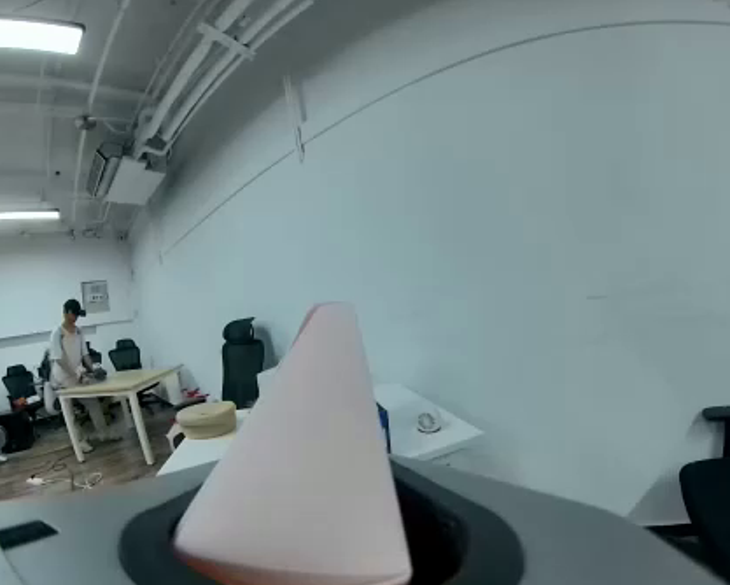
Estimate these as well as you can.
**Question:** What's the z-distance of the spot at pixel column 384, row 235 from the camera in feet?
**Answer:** 4.1

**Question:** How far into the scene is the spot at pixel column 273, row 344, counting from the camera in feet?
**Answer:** 5.7

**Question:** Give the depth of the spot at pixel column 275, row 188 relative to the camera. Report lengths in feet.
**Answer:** 5.4

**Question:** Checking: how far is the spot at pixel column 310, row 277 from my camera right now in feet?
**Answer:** 5.0

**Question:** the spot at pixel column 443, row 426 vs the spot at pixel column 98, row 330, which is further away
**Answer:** spot at pixel column 98, row 330

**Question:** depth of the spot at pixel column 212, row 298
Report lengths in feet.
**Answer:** 7.0

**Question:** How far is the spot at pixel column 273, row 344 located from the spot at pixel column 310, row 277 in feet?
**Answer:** 1.9

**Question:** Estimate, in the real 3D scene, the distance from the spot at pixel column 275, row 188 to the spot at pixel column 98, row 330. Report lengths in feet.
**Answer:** 14.6

